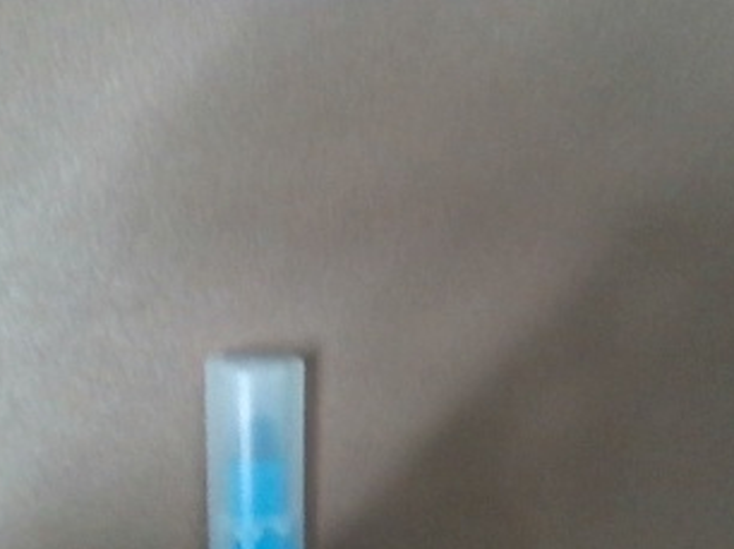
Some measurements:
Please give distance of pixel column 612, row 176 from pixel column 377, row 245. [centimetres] 4.0 centimetres.
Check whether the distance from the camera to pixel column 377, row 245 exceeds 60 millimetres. Yes.
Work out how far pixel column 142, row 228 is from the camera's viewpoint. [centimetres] 15.0 centimetres.
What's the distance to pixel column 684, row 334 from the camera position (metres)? 0.153 metres.
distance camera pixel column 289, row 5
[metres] 0.149 metres.
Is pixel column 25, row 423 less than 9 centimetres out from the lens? No.
